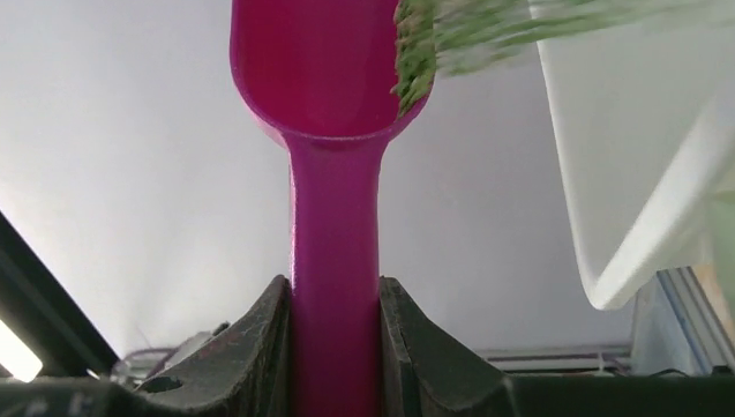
the surface at (164, 117) camera distance (centimetres):
60.6
the surface at (384, 384) depth value (centimetres):
11.6
straight-line distance the surface at (549, 311) to the surface at (478, 180) (centimetres):
27.4
farther from lens, the surface at (478, 180) or the surface at (593, 320):
surface at (593, 320)
